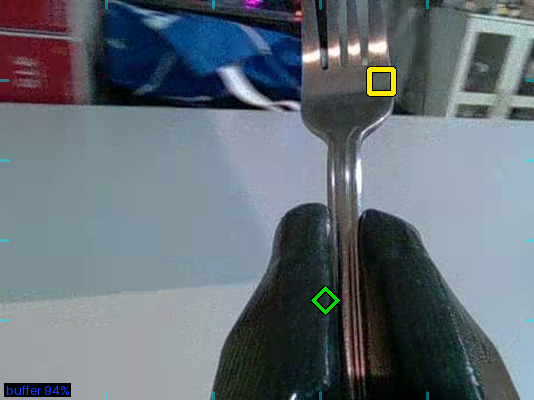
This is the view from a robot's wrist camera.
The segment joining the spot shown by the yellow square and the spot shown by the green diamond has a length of 7.4 centimeters.
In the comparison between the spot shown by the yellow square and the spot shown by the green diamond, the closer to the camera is the spot shown by the green diamond.
